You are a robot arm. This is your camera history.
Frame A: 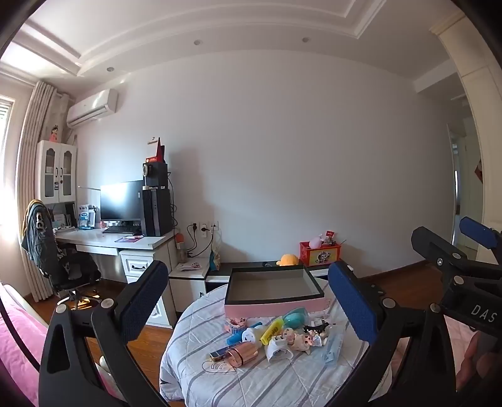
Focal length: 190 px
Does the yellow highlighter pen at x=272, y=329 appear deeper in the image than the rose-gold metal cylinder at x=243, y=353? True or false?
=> True
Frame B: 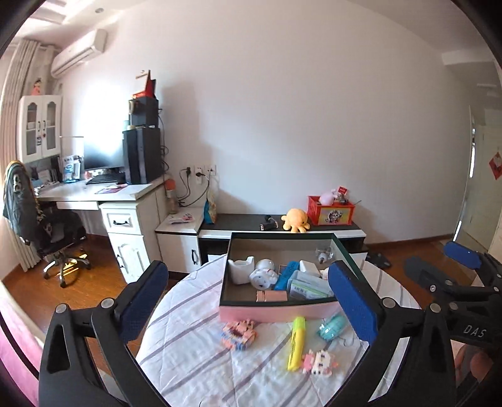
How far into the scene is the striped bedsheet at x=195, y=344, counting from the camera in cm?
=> 24.2cm
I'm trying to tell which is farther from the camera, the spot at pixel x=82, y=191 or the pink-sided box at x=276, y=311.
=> The spot at pixel x=82, y=191
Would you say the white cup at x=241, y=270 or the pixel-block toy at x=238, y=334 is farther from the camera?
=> The white cup
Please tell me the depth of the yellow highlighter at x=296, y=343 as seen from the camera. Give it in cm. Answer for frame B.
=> 23.4cm
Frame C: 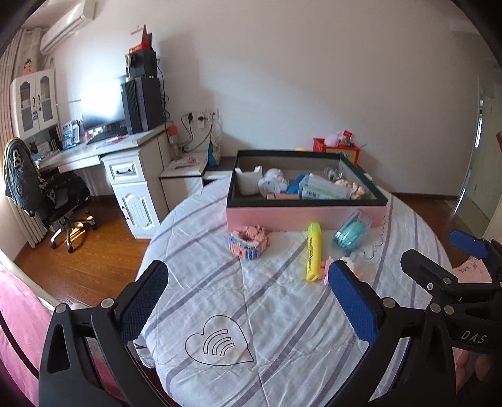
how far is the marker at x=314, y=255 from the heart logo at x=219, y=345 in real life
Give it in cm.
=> 16.2cm
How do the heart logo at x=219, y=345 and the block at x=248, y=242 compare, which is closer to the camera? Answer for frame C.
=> The heart logo
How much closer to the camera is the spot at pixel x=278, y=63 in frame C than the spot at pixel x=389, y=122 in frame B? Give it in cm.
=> 17.8cm
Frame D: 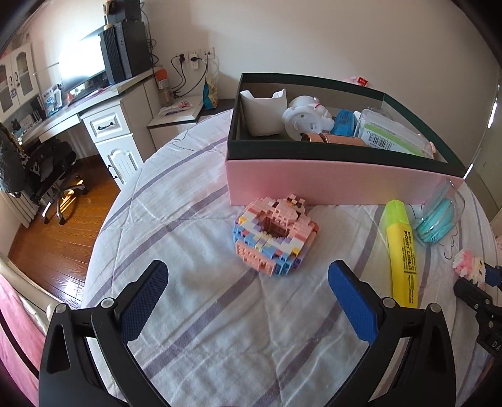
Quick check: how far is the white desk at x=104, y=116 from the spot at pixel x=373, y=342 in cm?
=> 110.3cm
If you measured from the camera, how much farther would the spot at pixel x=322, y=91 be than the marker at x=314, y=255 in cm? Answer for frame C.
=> 95.7cm
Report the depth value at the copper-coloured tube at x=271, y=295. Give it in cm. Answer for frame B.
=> 30.4cm
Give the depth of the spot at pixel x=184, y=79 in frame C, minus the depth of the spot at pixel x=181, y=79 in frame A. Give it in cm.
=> -48.1cm
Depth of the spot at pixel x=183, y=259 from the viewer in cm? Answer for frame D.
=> 12.5cm
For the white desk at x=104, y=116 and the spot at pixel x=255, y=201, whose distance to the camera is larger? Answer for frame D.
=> The white desk at x=104, y=116
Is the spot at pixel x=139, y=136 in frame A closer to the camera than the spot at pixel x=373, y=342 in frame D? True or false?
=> False
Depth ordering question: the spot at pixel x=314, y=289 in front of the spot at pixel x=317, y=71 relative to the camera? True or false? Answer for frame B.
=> True
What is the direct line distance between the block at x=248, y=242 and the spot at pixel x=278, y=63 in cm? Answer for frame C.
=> 138.3cm
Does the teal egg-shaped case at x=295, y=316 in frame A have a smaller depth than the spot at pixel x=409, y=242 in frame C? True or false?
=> False
